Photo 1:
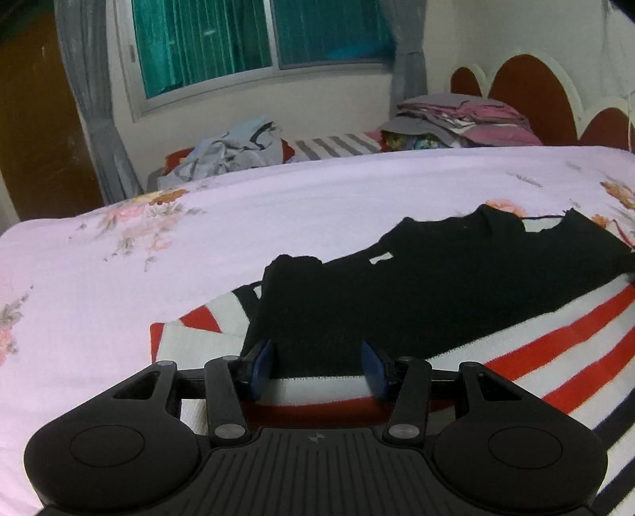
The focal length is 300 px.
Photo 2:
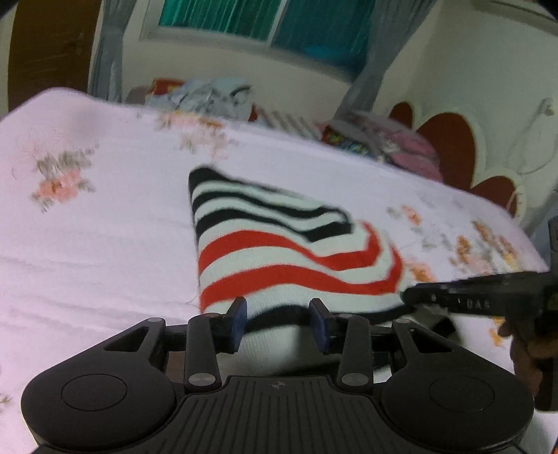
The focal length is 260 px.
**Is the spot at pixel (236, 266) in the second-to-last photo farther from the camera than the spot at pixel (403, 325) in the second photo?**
Yes.

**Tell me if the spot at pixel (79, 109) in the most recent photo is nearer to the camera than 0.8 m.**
Yes.

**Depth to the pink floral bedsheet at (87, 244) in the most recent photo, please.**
0.192 m.

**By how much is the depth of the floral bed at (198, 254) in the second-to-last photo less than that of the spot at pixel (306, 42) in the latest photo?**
1.220 m.

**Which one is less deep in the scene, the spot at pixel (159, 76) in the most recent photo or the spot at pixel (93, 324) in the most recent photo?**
The spot at pixel (93, 324) in the most recent photo.

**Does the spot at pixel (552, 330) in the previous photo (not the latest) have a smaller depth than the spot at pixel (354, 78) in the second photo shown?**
Yes.

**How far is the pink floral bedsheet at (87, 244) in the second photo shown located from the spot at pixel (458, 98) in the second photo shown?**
2.061 m.

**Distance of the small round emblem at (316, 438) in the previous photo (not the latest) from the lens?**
0.060 m.

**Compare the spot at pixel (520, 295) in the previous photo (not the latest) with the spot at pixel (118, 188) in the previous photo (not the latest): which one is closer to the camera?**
The spot at pixel (520, 295) in the previous photo (not the latest).

